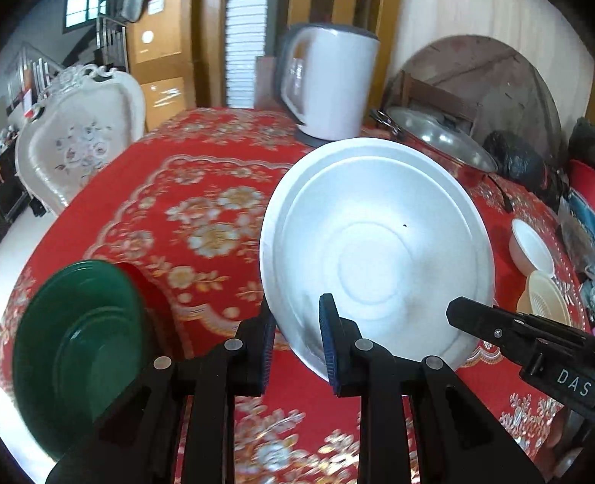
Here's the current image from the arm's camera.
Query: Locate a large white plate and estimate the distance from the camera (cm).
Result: column 379, row 247, 17 cm
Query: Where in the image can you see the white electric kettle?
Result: column 330, row 84
